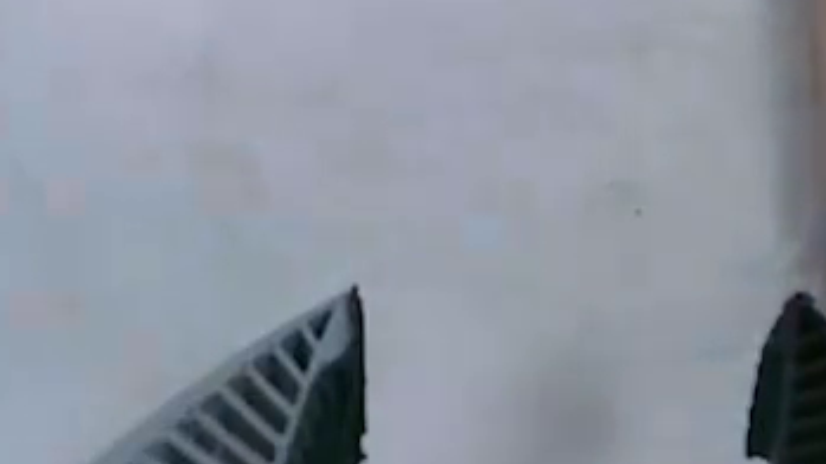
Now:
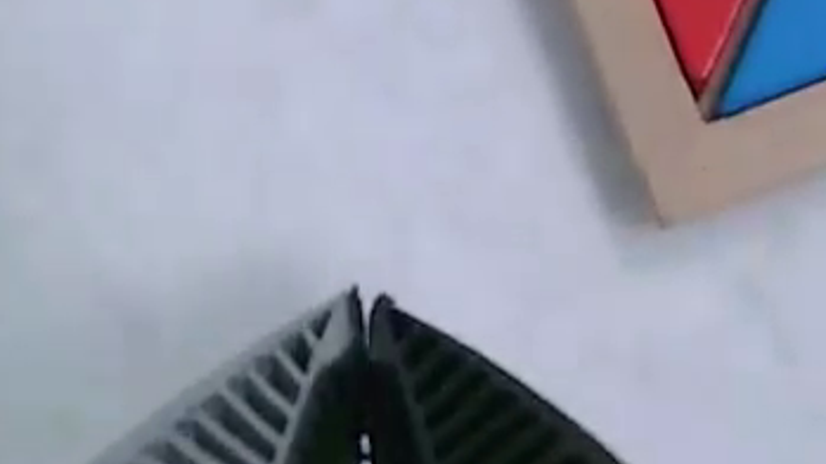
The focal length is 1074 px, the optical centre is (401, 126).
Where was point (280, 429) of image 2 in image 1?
on the gripper
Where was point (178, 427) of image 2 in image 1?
on the gripper
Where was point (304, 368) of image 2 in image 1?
on the gripper
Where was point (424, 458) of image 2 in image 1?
on the gripper
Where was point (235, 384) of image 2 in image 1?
on the gripper
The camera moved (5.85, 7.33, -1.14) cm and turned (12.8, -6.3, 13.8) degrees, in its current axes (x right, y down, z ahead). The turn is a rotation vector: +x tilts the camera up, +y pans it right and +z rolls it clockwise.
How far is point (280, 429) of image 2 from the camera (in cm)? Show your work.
Same point in image 1: it moves with the camera, so can't triangulate
Depth ≈ 10.9 cm
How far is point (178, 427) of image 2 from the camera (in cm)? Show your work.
Same point in image 1: it moves with the camera, so can't triangulate
Depth ≈ 10.6 cm
